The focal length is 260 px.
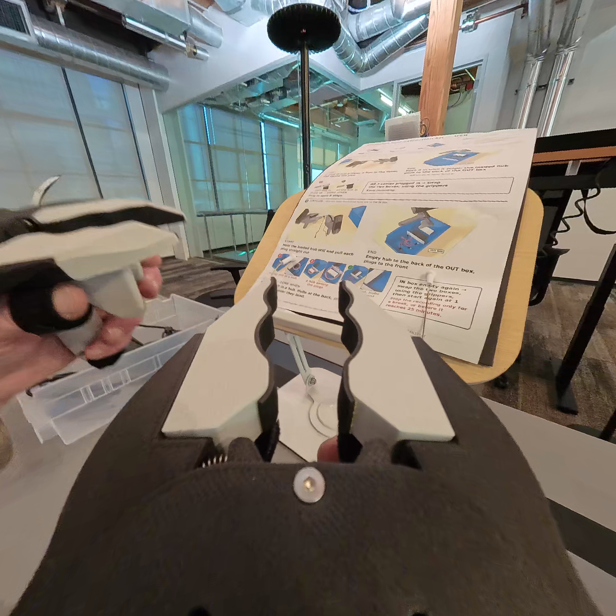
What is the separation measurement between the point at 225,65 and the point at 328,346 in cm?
418.1

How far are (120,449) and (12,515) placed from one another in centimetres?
39.4

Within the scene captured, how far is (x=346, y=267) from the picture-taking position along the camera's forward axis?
12.65 inches

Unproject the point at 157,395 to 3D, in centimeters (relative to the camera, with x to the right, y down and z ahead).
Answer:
(-4.1, 2.4, 7.1)

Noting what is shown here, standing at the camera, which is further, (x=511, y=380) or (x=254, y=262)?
(x=511, y=380)

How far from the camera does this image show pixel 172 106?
402.1cm

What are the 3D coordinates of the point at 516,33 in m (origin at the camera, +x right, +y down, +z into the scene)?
(2.194, -2.891, 2.725)

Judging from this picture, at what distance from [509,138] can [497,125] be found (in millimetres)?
4055

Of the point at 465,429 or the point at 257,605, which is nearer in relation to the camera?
the point at 257,605

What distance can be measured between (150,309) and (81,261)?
51.8 centimetres

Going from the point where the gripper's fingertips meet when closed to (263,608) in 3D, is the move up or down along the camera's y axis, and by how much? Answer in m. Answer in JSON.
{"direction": "down", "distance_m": 0.057}

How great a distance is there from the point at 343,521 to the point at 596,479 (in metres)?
0.442

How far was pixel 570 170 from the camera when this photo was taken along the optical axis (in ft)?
3.450

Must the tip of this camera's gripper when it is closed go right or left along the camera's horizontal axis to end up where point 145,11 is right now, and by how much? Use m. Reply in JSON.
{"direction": "left", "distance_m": 1.568}

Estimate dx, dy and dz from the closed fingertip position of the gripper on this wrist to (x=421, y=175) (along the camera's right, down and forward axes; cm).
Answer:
(15.1, -16.3, 19.2)

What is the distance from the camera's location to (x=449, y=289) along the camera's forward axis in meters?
0.256

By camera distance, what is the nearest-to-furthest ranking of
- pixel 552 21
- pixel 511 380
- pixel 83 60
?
pixel 511 380 → pixel 552 21 → pixel 83 60

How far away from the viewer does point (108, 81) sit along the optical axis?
3.909 m

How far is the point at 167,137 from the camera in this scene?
4.469 metres

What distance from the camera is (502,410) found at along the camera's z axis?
398mm

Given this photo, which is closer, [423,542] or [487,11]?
[423,542]

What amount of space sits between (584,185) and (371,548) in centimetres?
154.8

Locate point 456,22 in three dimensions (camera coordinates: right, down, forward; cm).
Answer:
(107.5, -206.0, 186.8)

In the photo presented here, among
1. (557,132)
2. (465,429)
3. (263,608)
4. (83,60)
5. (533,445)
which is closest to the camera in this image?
(263,608)

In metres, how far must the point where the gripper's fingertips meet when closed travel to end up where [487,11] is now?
4.157

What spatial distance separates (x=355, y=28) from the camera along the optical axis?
8.851 ft

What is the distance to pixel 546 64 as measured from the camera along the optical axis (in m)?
2.835
